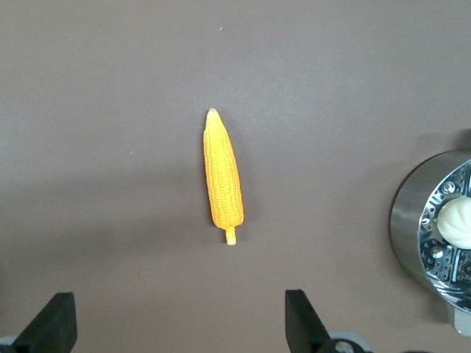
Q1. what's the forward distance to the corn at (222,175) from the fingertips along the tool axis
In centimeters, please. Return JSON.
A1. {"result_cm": 35.9}

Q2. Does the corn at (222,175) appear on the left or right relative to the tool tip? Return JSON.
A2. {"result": "right"}

